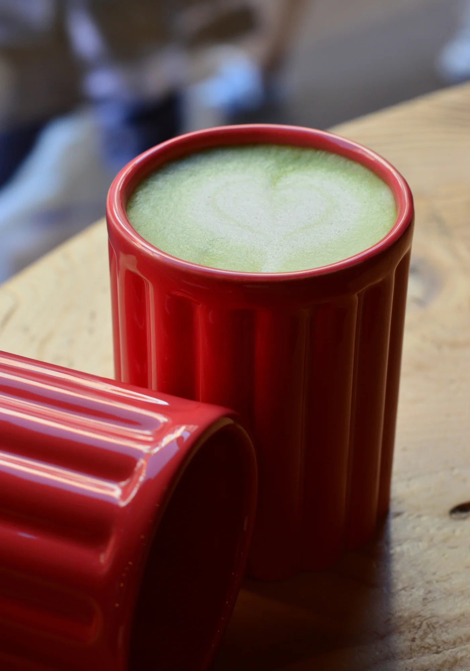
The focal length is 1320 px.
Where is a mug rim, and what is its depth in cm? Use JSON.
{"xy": [253, 137], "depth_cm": 38.4}
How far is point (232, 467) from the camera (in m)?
0.335
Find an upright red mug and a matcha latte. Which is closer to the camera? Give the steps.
Upright red mug: at (278, 356), depth ~ 32.4 cm
Matcha latte: at (262, 208), depth ~ 35.7 cm
Depths: 32.4 < 35.7
Closer to the camera: upright red mug
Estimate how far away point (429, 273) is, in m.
0.467
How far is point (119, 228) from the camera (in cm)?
33.3
